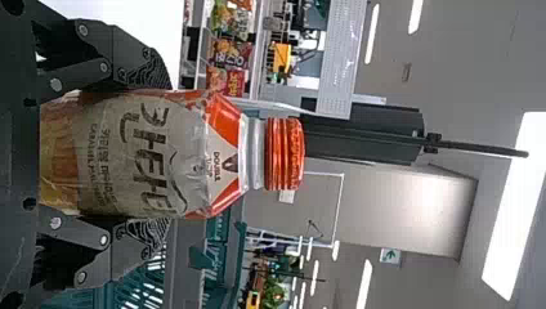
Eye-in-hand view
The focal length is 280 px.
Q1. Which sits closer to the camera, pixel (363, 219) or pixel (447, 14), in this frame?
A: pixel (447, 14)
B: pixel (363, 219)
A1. B

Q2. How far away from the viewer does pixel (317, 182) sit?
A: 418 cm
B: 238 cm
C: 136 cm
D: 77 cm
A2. B

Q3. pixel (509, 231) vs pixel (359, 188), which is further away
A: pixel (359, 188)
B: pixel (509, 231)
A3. A

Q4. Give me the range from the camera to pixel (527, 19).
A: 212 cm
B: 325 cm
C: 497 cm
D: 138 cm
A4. A

